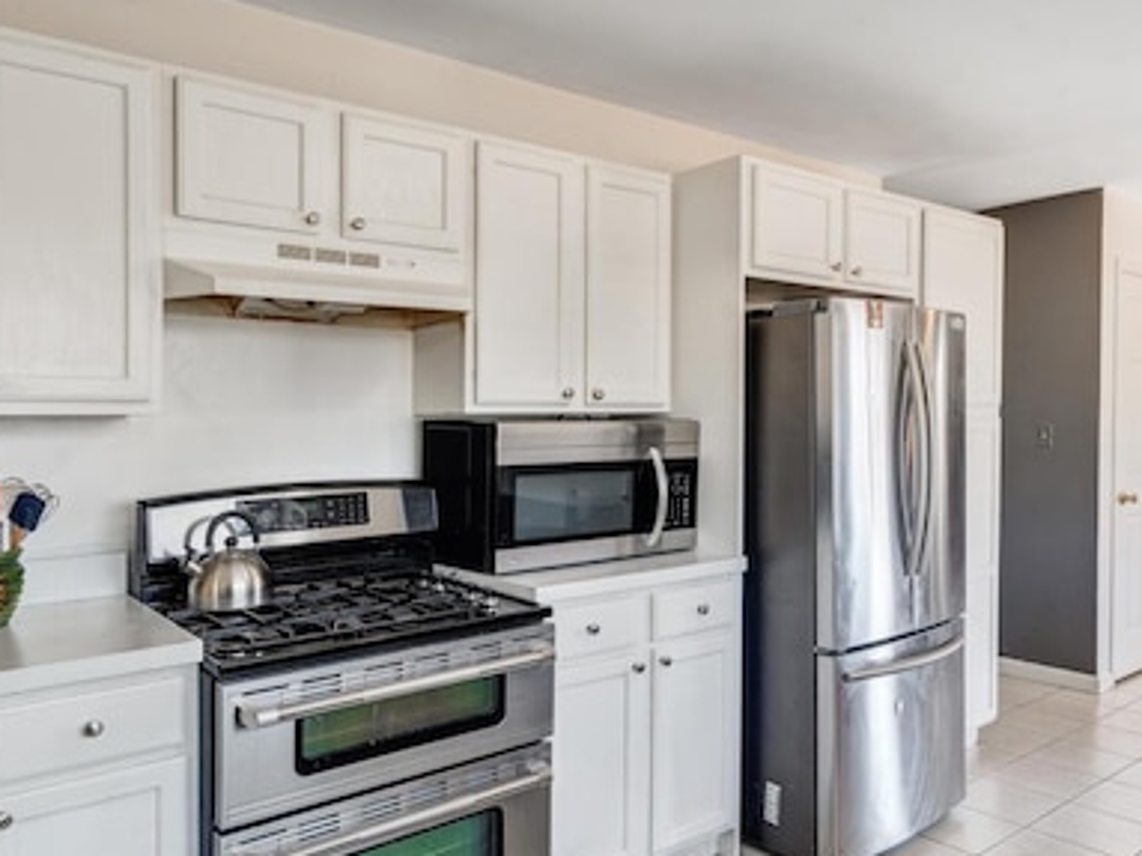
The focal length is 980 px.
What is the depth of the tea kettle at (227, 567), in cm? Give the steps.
Endpoints: (227, 510), (226, 613)
Actual size ≈ 23.2 cm
Size in the image = √((227 - 226)² + (613 - 510)²) = 103 px
Depth = focal length × actual size / size in the image = 980 × 23.2 / 103 = 220.7 cm
